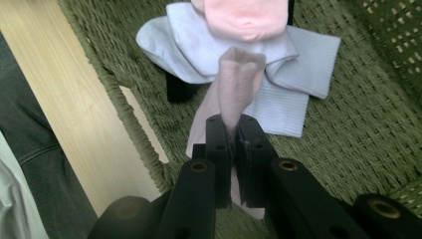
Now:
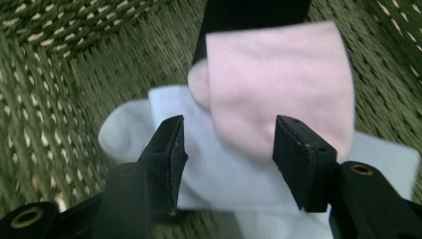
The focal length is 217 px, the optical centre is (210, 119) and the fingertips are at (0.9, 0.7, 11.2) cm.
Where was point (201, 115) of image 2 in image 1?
[199, 18]
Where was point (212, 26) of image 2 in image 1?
out of view
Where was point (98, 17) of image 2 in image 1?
out of view
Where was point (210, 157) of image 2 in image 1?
[206, 46]
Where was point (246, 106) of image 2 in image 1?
[225, 5]
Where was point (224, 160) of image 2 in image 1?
[214, 47]
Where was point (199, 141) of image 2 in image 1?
[198, 36]
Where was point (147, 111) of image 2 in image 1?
[166, 22]
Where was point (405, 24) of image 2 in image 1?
out of view
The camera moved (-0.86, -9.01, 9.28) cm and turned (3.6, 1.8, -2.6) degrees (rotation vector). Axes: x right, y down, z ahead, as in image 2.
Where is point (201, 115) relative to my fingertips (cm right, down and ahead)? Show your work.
In image 1: (199, 18)
Lens distortion: small
Corrected for the turn = (199, 18) rotated by (-3.6, -1.8, 2.6) degrees = (197, 33)
Parallax in y = 33 - 115 = -82 px
Pixels from centre = 33 - 119 = -86 px
Depth = (focal length · move down - pixels from centre · move ahead) / parallax = (217 · (-9.01) - (-86) · 9.28) / (-82) = (-1955.17 - (-798.08)) / (-82) = -1157.09 / (-82) = 14.1 cm
Right of the camera = (x - centre x) · depth / focal length = (201 - 210) · 14.1 / 217 = -0.6 cm
Down from the camera = (y - centre y) · depth / focal length = (115 - 119) · 14.1 / 217 = -0.3 cm
Offset = (right, down, depth) - fingertips = (-0.6, -0.3, 14.1) - (0.9, 0.7, 11.2) = (-1.5, -1.0, 2.9) cm
If I closed now, would that point be between the fingertips? no
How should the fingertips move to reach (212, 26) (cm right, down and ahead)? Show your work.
In image 1: out of view, so can't triangulate
Depth ≈ 17.7 cm
Right of the camera = (x - centre x) · depth / focal length = (212 - 210) · 17.7 / 217 = 0.2 cm
Down from the camera = (y - centre y) · depth / focal length = (26 - 119) · 17.7 / 217 = -7.6 cm
Offset = (right, down, depth) - fingertips = (0.2, -7.6, 17.7) - (0.9, 0.7, 11.2) = (-0.7, -8.3, 6.5) cm
If I closed now, would that point be between the fingertips? no
